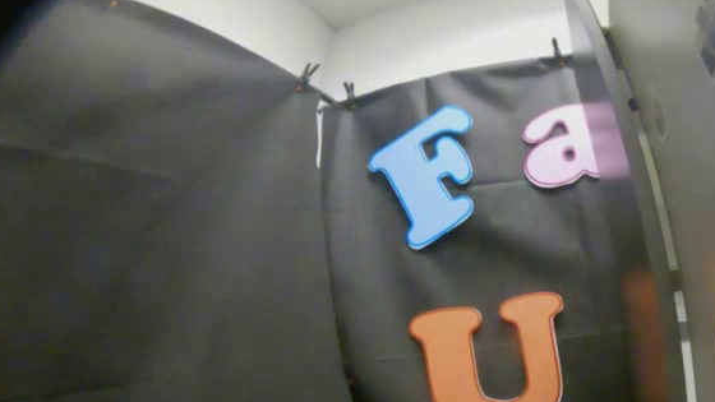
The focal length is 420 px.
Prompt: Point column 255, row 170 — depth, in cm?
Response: 82.5 cm

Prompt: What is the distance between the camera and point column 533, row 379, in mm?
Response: 664 mm

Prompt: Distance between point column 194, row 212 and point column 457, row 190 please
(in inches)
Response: 21.3 in

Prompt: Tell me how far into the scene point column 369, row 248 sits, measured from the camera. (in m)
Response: 0.908 m

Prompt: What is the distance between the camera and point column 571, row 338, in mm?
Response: 656 mm

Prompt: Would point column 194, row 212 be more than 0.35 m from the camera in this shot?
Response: yes

